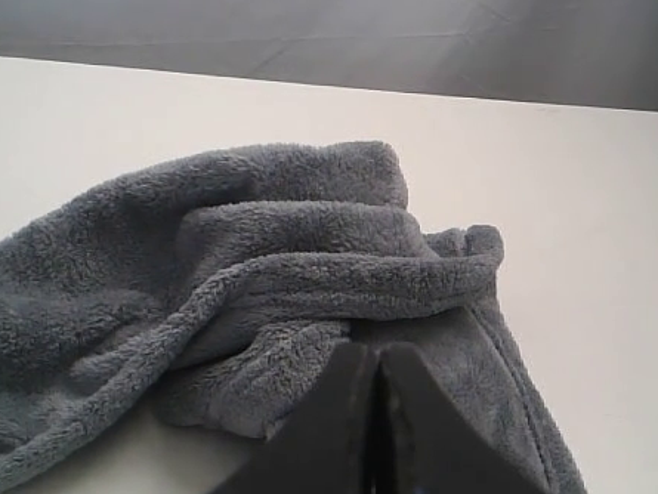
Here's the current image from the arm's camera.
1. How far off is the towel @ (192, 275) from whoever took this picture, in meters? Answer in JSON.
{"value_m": 0.340}
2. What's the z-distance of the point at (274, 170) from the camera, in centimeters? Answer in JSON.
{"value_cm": 33.7}
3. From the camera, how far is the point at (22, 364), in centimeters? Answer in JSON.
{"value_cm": 32.4}
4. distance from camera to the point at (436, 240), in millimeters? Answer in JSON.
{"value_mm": 405}
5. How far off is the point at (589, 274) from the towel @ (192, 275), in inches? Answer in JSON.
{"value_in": 9.9}
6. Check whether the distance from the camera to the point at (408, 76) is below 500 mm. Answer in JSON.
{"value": false}
